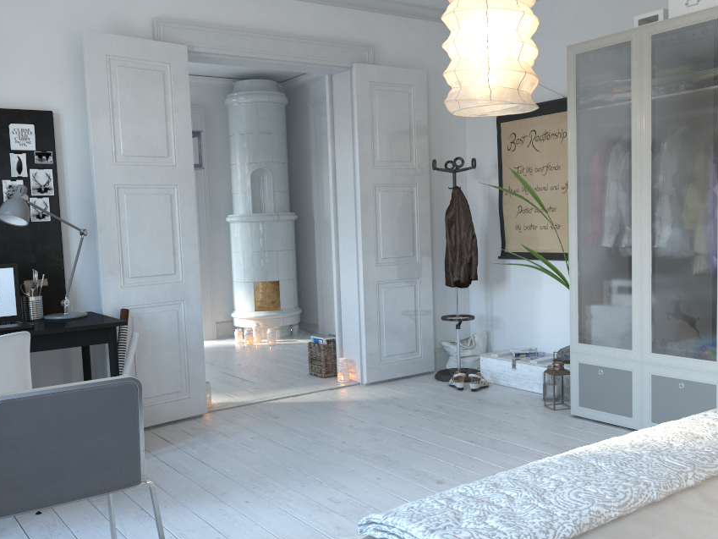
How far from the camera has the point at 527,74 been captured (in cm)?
257

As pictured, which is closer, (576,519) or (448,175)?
(576,519)

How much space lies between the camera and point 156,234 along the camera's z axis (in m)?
4.55

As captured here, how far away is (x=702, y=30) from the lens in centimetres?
661

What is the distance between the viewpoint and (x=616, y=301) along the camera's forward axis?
6.84m

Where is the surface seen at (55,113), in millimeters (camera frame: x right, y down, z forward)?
(-1747, -895, 4300)

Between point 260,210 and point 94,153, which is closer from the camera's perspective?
point 94,153

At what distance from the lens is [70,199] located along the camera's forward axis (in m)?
4.36

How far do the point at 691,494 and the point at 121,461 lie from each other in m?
1.55

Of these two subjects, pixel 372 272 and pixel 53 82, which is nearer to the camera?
pixel 53 82

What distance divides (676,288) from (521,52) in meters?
4.48

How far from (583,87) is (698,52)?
108cm

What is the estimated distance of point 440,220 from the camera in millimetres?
6027

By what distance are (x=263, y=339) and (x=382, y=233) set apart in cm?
285

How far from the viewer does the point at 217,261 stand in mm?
8198

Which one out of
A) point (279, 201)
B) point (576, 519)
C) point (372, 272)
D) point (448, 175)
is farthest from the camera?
point (279, 201)

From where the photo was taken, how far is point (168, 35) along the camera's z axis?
464 cm

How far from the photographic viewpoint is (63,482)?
2120mm

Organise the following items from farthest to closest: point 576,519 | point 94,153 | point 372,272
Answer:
point 372,272 > point 94,153 > point 576,519

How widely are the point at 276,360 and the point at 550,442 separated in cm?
327

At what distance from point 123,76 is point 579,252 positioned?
4.52 meters

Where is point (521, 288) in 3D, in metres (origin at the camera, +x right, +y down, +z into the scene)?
(1.24, 0.15, 5.77)

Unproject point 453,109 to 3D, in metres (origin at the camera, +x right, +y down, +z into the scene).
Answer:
(0.33, -0.56, 2.67)
